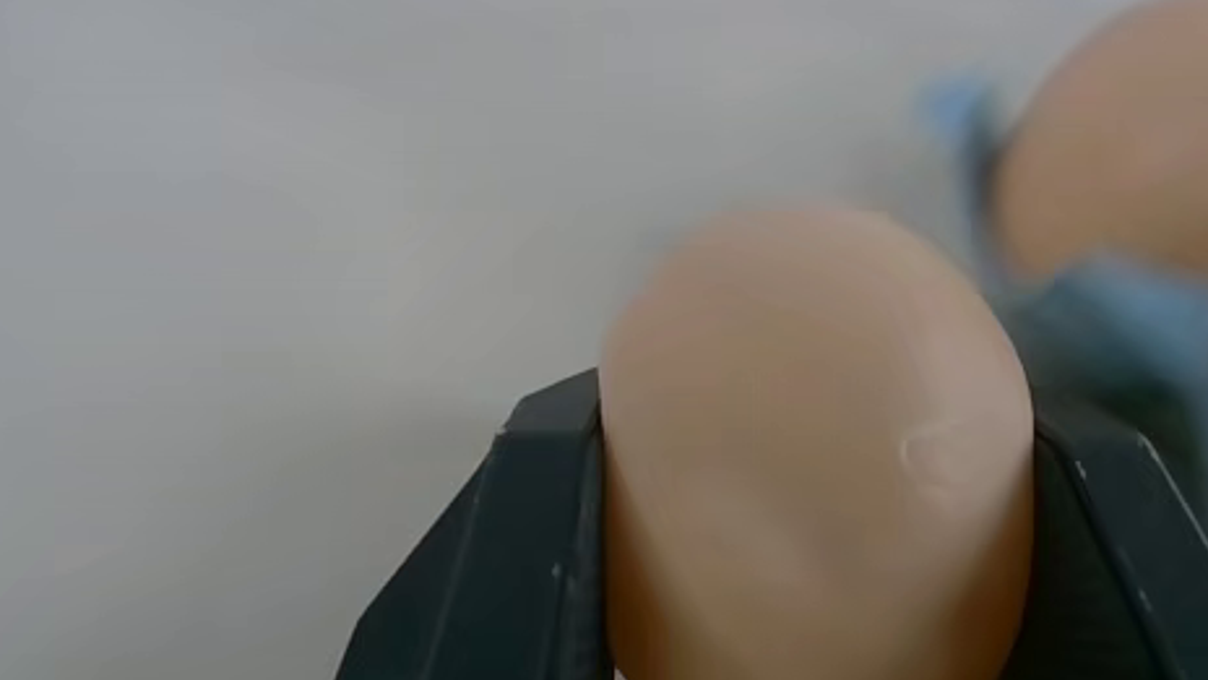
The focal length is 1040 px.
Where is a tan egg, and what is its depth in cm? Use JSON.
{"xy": [816, 412], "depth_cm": 7.5}
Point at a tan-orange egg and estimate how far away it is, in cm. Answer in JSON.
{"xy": [1193, 141], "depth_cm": 11.2}
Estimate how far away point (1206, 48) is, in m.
0.119
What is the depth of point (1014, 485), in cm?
7.6
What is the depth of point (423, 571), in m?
0.068
